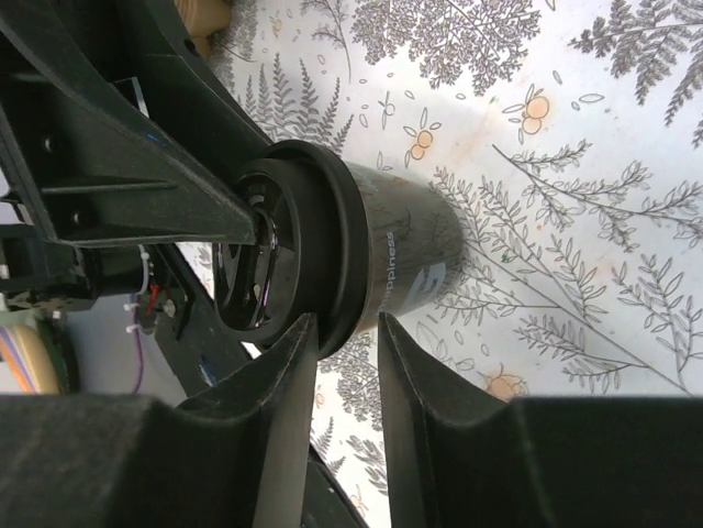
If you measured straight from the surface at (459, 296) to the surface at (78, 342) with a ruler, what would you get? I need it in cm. That's roughly 78.5 cm.
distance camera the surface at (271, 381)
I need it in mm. I'd estimate 87 mm.
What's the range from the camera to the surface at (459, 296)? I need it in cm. Around 22.9 cm.
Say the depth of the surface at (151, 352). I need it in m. It's about 0.540 m away.
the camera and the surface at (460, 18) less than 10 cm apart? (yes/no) No
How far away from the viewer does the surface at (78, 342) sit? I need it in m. 0.774 m or so.
